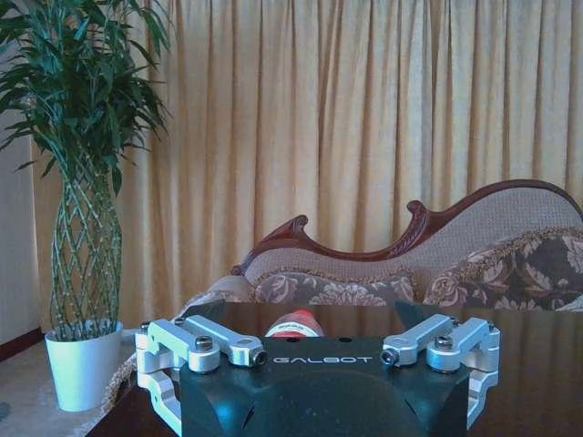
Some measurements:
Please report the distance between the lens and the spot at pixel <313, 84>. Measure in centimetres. 222.4 centimetres
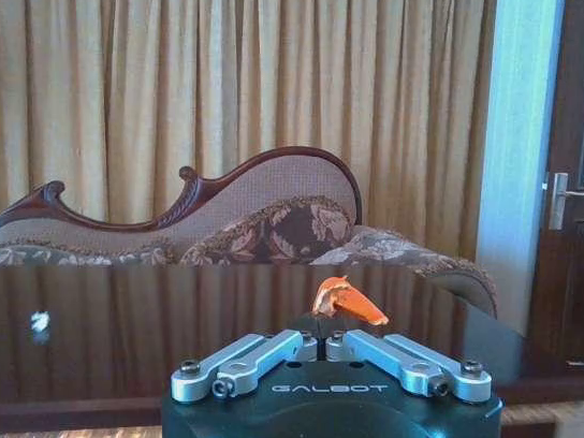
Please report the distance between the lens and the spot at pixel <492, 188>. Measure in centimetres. 215.8 centimetres
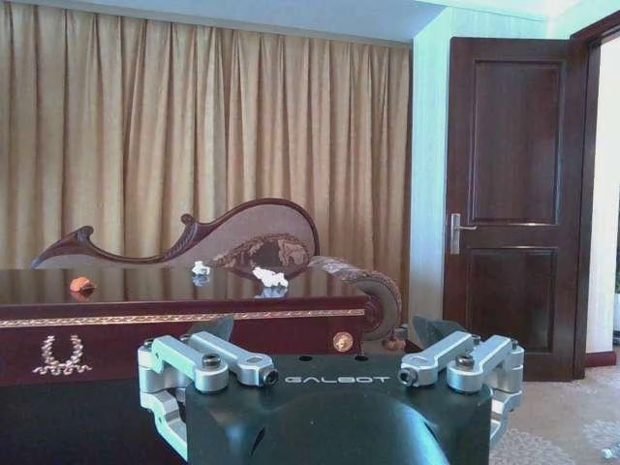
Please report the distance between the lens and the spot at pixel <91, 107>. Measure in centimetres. 261.2 centimetres
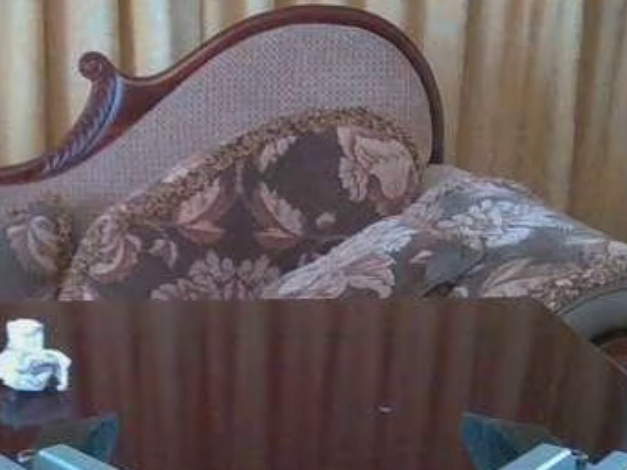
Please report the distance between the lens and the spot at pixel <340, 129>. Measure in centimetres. 146.3 centimetres
